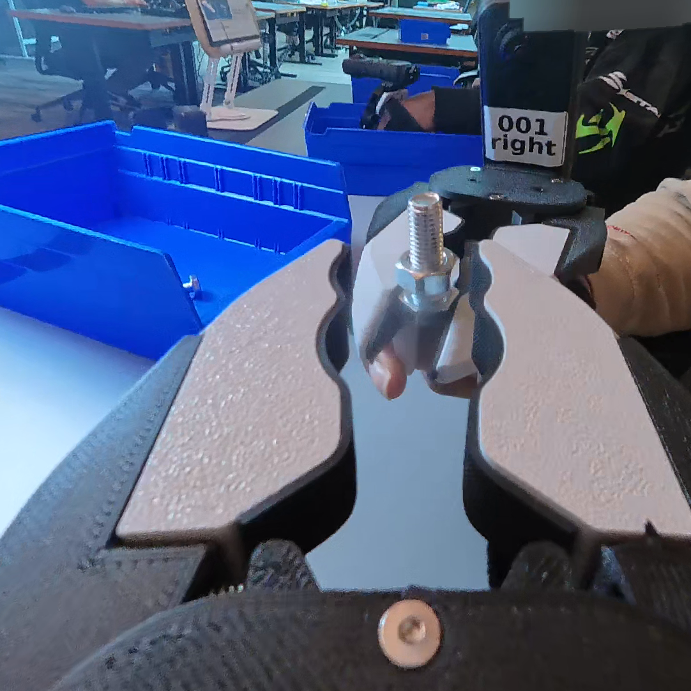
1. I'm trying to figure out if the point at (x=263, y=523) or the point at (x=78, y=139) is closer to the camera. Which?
point at (x=263, y=523)
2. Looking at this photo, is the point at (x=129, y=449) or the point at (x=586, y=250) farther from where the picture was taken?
point at (x=586, y=250)
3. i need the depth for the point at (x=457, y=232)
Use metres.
0.194
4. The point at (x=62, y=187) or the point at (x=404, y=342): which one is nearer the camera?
point at (x=404, y=342)
